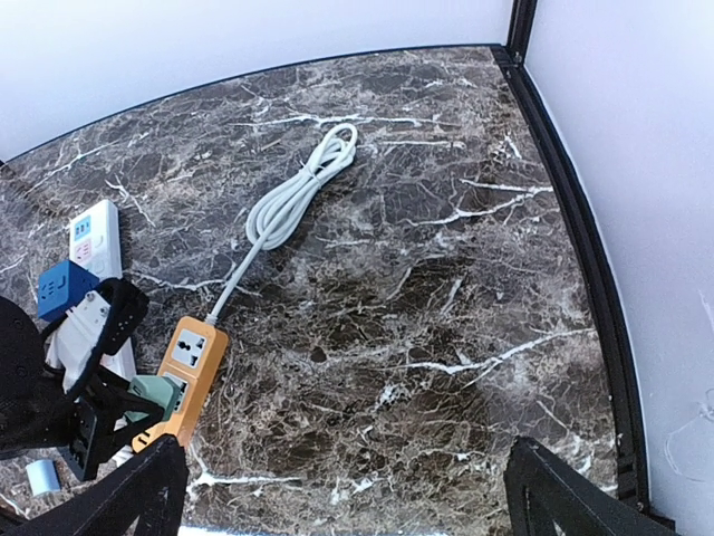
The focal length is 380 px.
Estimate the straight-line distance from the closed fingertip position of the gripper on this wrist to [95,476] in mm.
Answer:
238

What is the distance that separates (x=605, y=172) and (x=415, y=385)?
0.350 m

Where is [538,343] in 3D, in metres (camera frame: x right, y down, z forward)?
(0.192, 0.074, 0.345)

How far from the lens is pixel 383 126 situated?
0.480 meters

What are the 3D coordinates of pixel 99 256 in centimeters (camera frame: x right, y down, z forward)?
(-32.2, -1.6, 42.9)

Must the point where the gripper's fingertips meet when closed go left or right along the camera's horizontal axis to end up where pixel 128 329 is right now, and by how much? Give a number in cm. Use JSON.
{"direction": "left", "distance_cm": 15.8}

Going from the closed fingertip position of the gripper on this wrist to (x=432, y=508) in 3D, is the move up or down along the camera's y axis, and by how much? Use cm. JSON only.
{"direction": "down", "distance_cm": 16.8}

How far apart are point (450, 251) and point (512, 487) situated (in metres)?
0.326

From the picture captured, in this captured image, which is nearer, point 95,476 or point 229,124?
point 95,476

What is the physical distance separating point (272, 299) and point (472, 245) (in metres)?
0.223

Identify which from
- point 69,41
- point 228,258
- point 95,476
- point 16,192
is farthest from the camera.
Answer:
point 16,192

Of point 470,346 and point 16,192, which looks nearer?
point 470,346

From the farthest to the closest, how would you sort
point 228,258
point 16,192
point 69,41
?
point 16,192 > point 69,41 > point 228,258

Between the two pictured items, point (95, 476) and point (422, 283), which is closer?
point (95, 476)

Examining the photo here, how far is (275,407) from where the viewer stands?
359mm

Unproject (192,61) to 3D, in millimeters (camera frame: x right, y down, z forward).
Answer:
(-264, -354, 554)

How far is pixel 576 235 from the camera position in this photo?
1.318 ft

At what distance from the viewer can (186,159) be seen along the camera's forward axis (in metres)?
0.512

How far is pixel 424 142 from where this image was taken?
1.511 ft

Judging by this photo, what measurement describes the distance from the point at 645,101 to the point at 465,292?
28.6cm

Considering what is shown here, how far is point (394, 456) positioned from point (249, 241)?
11.15 inches

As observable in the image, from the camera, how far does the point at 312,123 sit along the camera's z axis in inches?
19.68

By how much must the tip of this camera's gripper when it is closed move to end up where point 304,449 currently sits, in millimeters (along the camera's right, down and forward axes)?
(-41, 121, 245)

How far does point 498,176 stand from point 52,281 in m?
0.544

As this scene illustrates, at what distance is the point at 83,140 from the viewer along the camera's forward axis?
593 millimetres

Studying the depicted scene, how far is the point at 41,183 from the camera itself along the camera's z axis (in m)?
0.571

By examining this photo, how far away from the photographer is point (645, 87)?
0.277 meters
